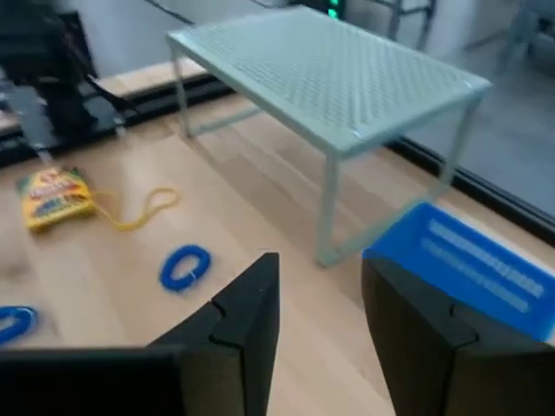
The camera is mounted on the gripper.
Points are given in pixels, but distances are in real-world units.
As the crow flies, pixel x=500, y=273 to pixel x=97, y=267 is 0.410 m.
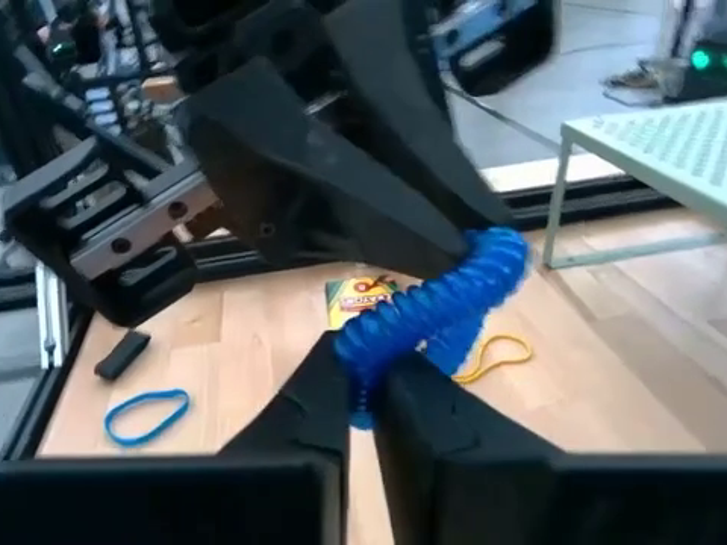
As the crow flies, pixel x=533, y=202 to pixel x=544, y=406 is 0.321 m.
